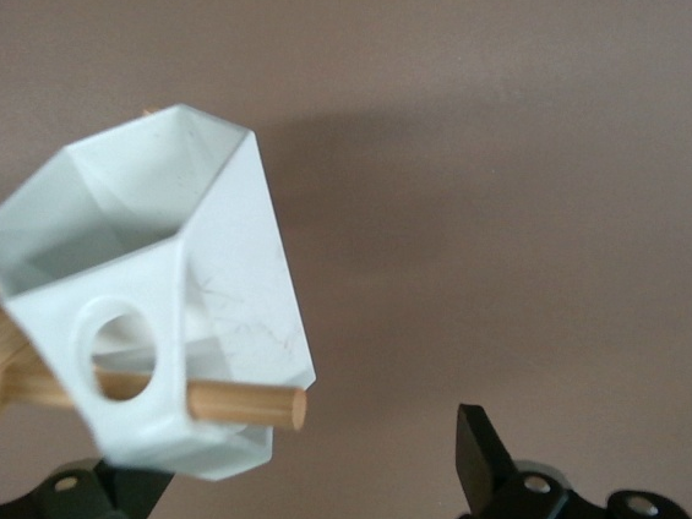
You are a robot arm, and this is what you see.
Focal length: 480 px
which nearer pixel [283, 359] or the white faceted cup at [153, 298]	white faceted cup at [153, 298]
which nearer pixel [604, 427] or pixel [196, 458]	pixel [196, 458]
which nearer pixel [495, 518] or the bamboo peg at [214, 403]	pixel [495, 518]
